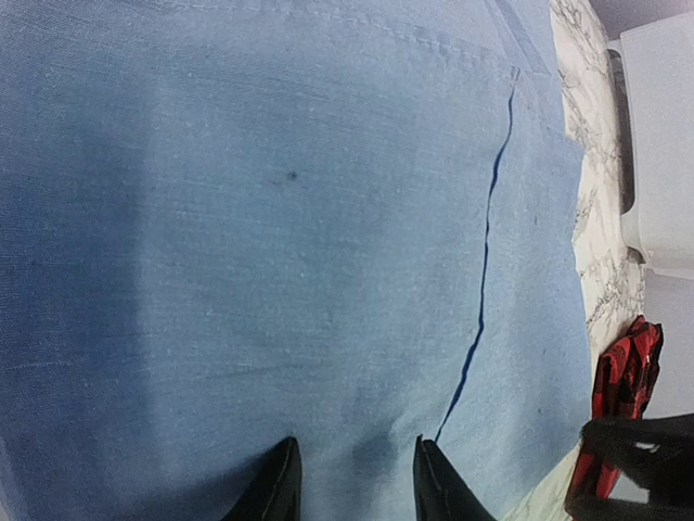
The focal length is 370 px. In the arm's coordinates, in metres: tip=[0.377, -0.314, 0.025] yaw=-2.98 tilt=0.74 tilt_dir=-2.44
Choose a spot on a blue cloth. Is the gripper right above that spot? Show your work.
Blue cloth: pixel (252, 200)
Where the gripper would land: (350, 453)
Error right in the picture ≈ -0.024 m
Error up in the picture ≈ 0.070 m
Picture right, in the arm's axes = (cos(yaw), sin(yaw)) = (cos(-2.98), sin(-2.98)) = (-0.987, -0.161)
Picture up, in the arm's axes = (-sin(yaw), cos(yaw)) = (0.161, -0.987)
Move = error right × picture right + error up × picture up = -0.024 × (-0.987, -0.161) + 0.070 × (0.161, -0.987) = (0.035, -0.065) m
Goal = tip + move = (0.377, -0.314) + (0.035, -0.065) = (0.412, -0.379) m
Distance to move = √(0.035² + (-0.065)²) = 0.074 m
Lined up (within 0.02 m)? 0.074 ≥ 0.02, so no
